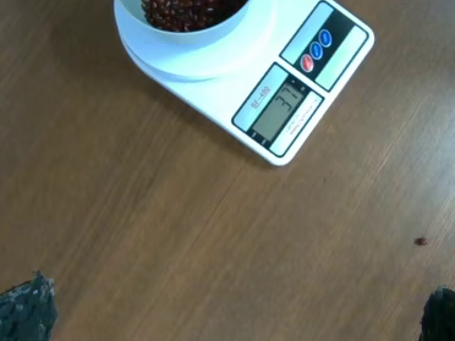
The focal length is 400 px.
Question: For the next grasp on the white scale near (262, 80), shift left or shift right?
[A] right [B] left
Answer: A

Question: What is the projected distance from the fingertips to the white scale near (262, 80) along the approach direction?
[A] 27.7 cm [B] 44.5 cm [C] 71.4 cm
Answer: A

